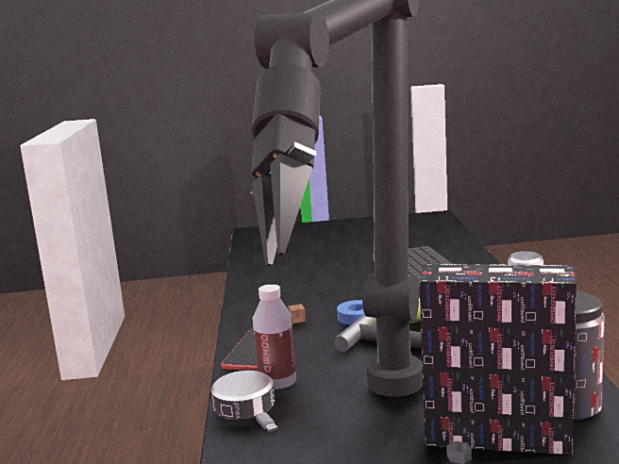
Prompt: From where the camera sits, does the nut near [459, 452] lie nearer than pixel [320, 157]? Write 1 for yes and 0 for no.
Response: 1

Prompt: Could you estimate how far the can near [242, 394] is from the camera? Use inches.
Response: 41.3 in

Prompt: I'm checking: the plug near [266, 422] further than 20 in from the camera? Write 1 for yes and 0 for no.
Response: 1

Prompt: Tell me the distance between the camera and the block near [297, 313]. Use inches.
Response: 53.6 in

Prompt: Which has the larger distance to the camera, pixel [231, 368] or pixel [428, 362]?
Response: pixel [231, 368]

